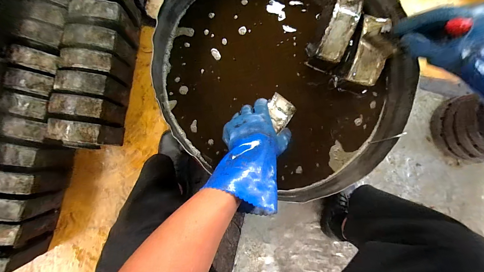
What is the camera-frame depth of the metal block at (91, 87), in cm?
73.1
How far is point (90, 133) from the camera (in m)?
0.692
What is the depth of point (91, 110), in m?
0.691
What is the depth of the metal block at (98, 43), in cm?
72.8
